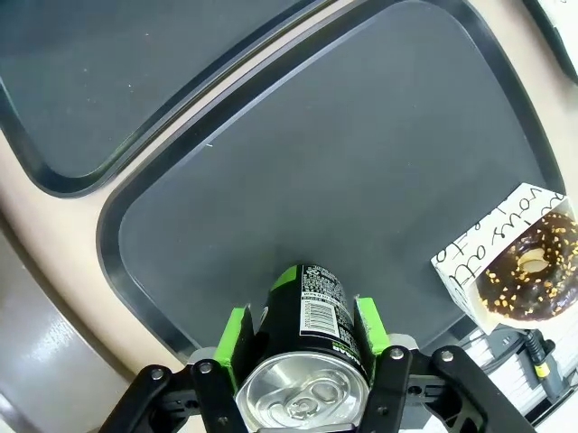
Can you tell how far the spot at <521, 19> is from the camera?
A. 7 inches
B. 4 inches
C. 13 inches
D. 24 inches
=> A.
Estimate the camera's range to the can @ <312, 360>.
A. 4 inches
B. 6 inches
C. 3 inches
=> A.
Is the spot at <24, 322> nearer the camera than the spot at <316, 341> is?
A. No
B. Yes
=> A.
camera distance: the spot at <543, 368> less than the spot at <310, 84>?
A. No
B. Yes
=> A.
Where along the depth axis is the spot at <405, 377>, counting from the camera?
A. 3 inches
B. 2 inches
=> A.
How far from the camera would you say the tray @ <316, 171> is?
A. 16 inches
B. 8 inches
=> B.
